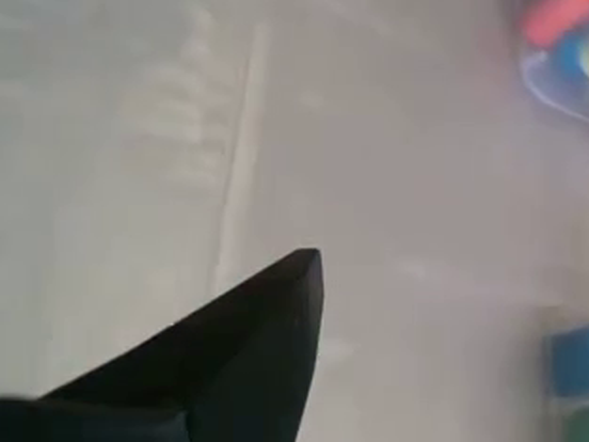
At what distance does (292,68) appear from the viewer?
304mm

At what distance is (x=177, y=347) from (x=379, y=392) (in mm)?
204

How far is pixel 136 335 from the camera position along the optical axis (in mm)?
235

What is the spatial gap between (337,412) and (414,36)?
0.216 metres

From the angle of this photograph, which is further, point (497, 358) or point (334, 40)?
point (334, 40)

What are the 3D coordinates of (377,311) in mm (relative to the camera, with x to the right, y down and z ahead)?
(38, 40, 276)

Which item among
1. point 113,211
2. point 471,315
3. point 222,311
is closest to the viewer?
point 222,311

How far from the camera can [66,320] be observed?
228 millimetres

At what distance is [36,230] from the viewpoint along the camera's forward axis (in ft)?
0.767

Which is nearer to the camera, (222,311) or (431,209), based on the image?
(222,311)

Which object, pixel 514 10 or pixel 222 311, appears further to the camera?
pixel 514 10

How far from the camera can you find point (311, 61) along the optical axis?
0.310 meters

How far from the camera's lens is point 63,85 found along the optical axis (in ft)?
0.839

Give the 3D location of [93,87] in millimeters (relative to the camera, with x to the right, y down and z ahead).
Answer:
(-79, -54, 260)

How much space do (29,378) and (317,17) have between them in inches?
8.35

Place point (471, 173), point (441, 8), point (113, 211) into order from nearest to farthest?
point (113, 211) → point (471, 173) → point (441, 8)

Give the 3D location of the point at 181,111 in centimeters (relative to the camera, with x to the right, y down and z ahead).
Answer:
(-4.7, -4.7, 27.2)

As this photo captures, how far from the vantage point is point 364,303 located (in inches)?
10.82

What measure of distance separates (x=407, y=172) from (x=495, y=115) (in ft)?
0.282

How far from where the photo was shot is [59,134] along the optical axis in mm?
249

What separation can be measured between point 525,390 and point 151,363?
0.877 feet

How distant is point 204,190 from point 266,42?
0.087m

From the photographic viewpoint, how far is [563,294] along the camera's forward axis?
32.6cm
